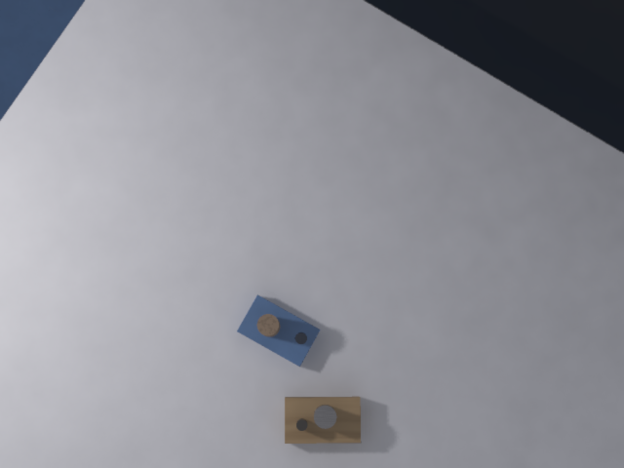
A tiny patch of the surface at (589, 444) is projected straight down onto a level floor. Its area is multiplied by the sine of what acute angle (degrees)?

90

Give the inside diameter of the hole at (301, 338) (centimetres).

1.4

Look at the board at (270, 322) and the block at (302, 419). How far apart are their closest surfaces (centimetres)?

3.4

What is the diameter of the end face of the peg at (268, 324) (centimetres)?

2.4

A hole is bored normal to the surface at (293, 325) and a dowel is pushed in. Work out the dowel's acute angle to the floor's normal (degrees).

0

